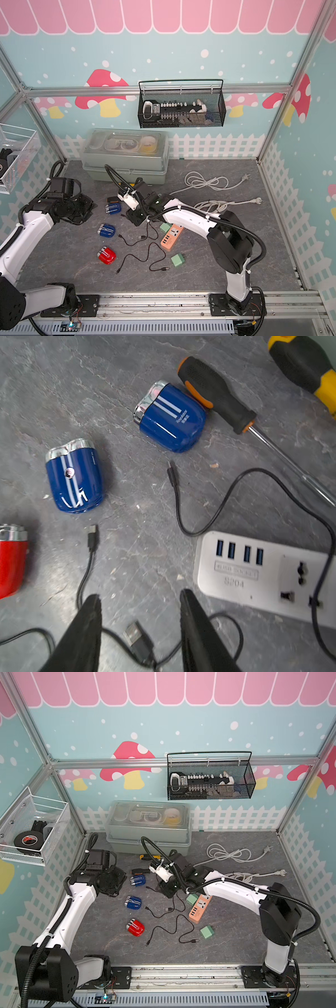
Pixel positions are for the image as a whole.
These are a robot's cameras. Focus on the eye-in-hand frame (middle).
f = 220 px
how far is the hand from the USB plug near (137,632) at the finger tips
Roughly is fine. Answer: 13cm away.
